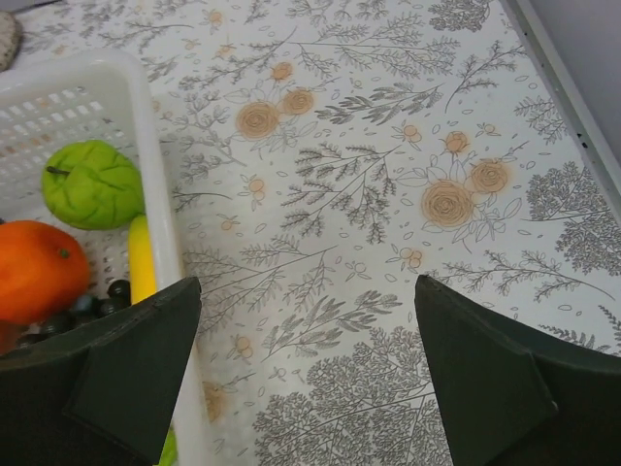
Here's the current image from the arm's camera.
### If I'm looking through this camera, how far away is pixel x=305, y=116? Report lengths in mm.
341

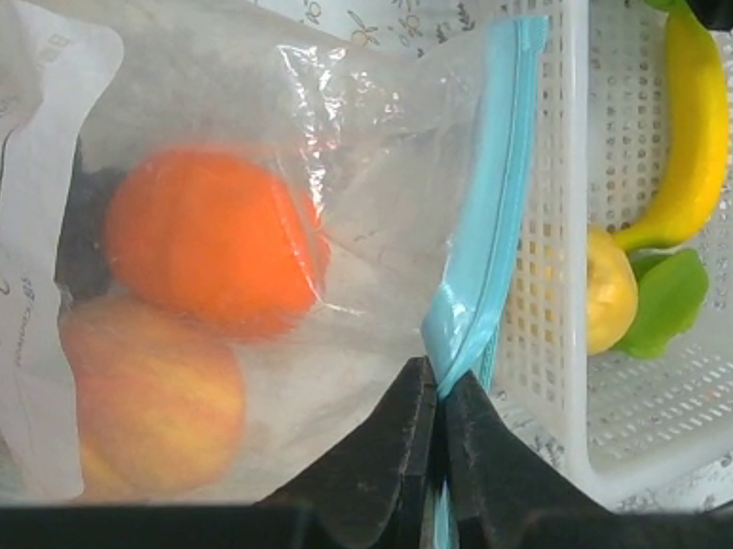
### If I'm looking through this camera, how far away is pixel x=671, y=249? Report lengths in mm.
502

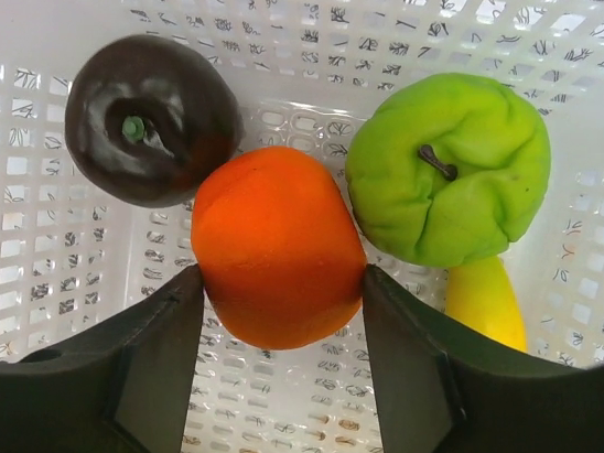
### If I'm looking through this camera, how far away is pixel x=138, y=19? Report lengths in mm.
150

